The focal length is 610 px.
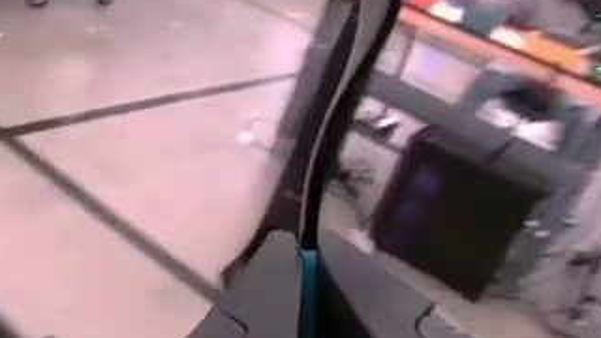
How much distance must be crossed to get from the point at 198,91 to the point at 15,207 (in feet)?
4.74

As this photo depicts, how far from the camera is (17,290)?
1.53 m

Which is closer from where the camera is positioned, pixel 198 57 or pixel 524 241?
pixel 524 241

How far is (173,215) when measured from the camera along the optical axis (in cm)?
208.0

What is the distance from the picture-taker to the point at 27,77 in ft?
8.46

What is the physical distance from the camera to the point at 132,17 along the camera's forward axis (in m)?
3.77

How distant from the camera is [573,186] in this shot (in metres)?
2.22

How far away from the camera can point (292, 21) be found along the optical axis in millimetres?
4930

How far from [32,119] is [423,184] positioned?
4.948 feet

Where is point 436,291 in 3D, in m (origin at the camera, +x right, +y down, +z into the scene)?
(0.478, 0.437, 2.237)

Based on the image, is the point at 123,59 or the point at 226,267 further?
the point at 123,59

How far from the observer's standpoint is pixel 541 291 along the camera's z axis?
2.48 meters

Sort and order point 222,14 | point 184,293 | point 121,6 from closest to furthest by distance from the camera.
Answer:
1. point 184,293
2. point 121,6
3. point 222,14

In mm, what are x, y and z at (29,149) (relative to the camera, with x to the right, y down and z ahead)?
(-983, -71, 2103)

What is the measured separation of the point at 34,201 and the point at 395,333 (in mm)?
1996

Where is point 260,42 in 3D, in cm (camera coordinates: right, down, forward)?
(-29.0, -88.7, 421.1)

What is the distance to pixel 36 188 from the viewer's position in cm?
193.0

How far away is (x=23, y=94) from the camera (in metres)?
2.43

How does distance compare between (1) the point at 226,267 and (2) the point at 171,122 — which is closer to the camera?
(1) the point at 226,267

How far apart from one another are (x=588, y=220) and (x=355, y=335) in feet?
9.42

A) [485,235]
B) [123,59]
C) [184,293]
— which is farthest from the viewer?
[123,59]

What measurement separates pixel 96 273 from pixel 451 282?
126.2 cm

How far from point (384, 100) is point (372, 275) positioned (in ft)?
7.73
